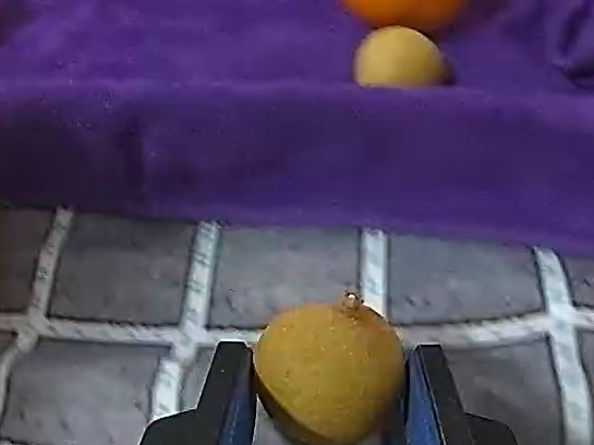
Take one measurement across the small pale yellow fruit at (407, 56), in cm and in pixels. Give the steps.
Actual size ≈ 2.4 cm
Edge pixels: (355, 56), (443, 56)
Size in pixels = 443 - 355 = 88 px
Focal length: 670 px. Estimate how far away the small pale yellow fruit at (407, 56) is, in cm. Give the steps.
Depth = focal length * actual size / size in pixels = 670 * 2.4 / 88 = 18.3 cm
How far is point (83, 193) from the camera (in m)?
0.17
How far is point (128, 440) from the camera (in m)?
0.13
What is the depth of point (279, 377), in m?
0.11
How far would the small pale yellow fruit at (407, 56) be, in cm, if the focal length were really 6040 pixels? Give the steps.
Depth = focal length * actual size / size in pixels = 6040 * 2.4 / 88 = 164.7 cm
